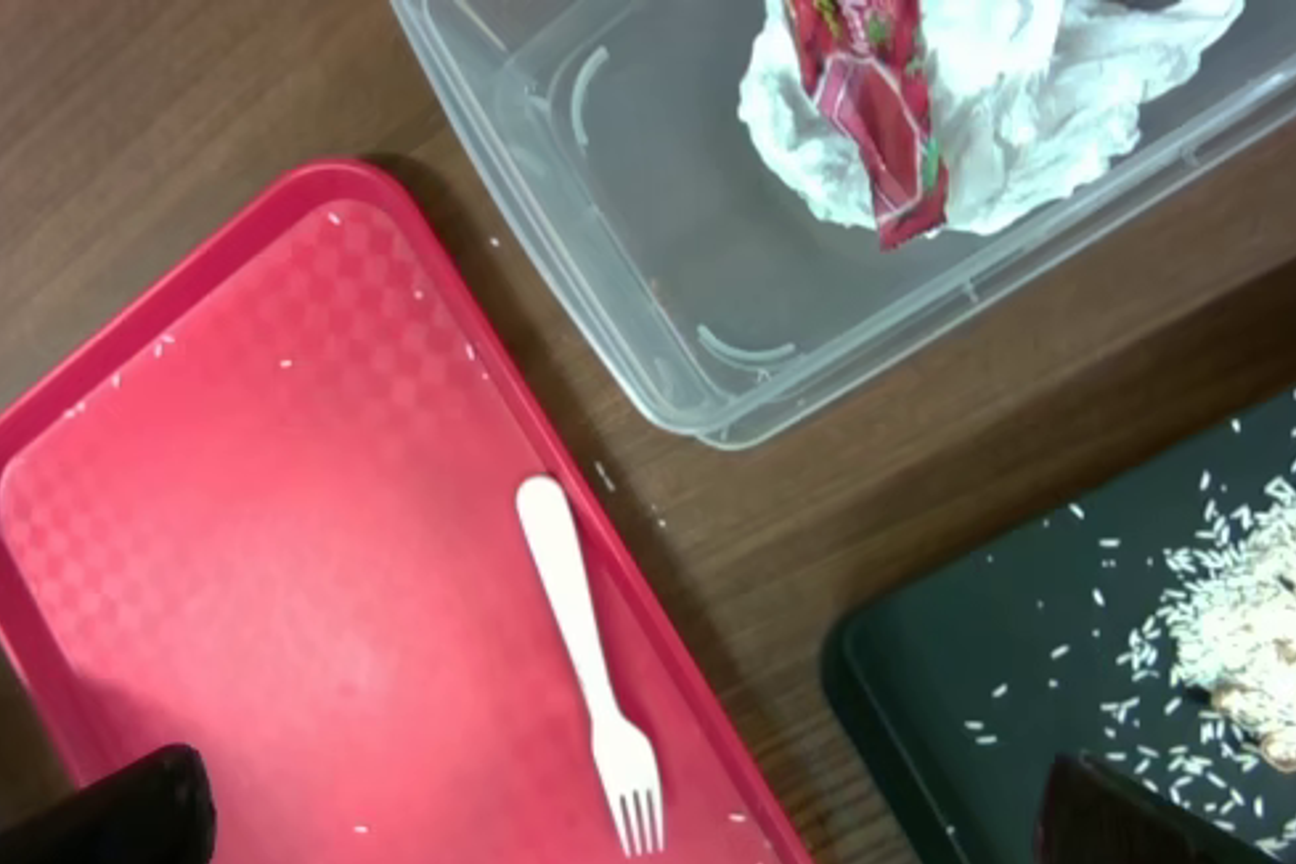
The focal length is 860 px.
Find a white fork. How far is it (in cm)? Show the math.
Location: (589, 648)
Endpoints: (534, 479), (654, 852)
Span in the image = √((654 − 534)² + (852 − 479)²) = 392 px
Real span ≈ 16.5 cm
Depth = focal length × real span / span in the image = 860 × 16.5 / 392 = 36.2 cm
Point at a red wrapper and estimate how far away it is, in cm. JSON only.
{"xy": [862, 80], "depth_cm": 29.4}
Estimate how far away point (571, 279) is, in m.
0.326
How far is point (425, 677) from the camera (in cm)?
38.4
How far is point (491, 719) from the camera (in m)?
0.377
